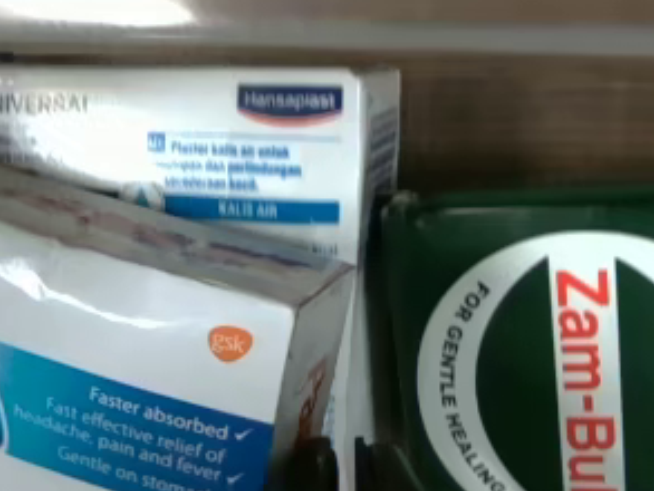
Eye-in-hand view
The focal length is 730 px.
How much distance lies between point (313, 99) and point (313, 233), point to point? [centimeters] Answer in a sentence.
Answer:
The straight-line distance between point (313, 99) and point (313, 233) is 2.0cm.
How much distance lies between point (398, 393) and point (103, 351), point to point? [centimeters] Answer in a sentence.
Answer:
The straight-line distance between point (398, 393) and point (103, 351) is 5.6cm.
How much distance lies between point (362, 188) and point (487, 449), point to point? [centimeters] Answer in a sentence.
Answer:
The straight-line distance between point (362, 188) and point (487, 449) is 5.0cm.
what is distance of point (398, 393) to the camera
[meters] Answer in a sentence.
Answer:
Point (398, 393) is at a depth of 0.131m.
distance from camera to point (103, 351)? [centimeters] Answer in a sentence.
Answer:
Seen from the camera, point (103, 351) lies at a depth of 9.6cm.
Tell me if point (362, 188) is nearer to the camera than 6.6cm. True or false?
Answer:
false
